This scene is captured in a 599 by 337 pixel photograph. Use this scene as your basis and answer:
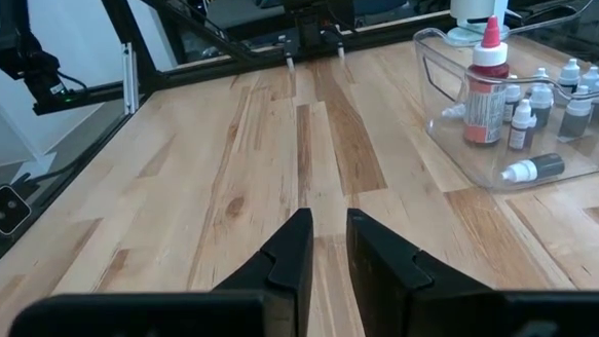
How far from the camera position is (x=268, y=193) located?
1.145 feet

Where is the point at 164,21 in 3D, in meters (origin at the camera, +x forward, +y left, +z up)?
(0.783, 0.322, 0.353)

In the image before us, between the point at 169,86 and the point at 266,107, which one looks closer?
the point at 266,107

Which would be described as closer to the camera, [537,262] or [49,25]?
[537,262]

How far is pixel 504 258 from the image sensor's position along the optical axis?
0.235 m

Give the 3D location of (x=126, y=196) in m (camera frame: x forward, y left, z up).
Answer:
(0.398, 0.208, -0.034)

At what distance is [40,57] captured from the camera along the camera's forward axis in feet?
2.342

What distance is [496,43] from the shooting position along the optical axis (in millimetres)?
293

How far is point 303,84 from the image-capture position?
0.594 metres

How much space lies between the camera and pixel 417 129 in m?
0.395

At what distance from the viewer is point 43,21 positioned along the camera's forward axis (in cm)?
195.2

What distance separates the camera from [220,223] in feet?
1.065

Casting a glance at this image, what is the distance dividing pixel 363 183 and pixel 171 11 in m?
0.562

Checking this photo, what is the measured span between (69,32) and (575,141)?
2.656 m

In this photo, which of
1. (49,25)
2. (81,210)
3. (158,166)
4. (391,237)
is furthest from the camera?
(49,25)

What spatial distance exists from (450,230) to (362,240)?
0.693 feet

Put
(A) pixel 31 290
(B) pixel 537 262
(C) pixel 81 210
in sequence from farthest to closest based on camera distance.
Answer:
1. (C) pixel 81 210
2. (A) pixel 31 290
3. (B) pixel 537 262

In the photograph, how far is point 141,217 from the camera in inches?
14.10

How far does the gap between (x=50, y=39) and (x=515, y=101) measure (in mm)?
2508

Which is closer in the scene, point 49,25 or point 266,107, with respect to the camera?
point 266,107

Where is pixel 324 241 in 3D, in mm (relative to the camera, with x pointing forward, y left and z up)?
(280, -21, -62)

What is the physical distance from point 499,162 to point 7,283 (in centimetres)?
48.2

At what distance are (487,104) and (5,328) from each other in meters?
0.446
